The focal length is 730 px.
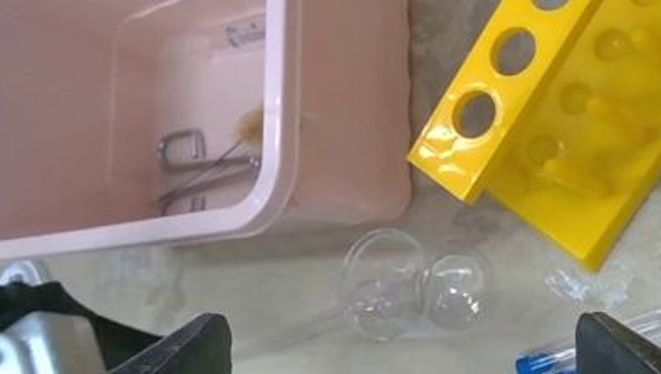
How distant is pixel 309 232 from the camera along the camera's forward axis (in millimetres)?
496

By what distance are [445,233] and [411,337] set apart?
2.59 inches

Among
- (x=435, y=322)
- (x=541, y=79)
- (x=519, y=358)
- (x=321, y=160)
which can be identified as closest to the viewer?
(x=541, y=79)

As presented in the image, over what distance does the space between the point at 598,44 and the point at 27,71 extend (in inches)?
15.18

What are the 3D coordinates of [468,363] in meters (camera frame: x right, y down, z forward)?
(0.079, 0.100, 0.403)

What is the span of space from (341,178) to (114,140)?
0.891ft

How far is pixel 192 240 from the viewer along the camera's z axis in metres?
0.356

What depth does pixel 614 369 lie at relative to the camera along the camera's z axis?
11.4 cm

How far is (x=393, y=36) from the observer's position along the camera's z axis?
0.441m

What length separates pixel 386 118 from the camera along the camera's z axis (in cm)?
42.5

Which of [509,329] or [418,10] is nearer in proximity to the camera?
[509,329]

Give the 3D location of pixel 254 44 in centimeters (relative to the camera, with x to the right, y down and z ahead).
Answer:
(-5.3, -10.2, 54.8)

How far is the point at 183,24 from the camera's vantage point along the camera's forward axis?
57.8 centimetres

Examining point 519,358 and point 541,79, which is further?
point 519,358

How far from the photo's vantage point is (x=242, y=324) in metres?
0.521

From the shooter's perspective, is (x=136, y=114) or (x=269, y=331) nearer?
(x=269, y=331)

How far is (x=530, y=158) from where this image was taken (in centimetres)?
38.3

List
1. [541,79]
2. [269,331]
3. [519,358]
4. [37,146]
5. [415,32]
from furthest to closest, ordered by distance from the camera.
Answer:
1. [37,146]
2. [269,331]
3. [415,32]
4. [519,358]
5. [541,79]

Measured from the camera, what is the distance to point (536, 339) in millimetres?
380

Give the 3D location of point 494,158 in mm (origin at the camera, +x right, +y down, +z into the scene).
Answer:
(73, -12, 317)

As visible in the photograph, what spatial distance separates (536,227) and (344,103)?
0.119 m

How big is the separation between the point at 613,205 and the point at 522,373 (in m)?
0.100

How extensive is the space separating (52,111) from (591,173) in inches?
15.01
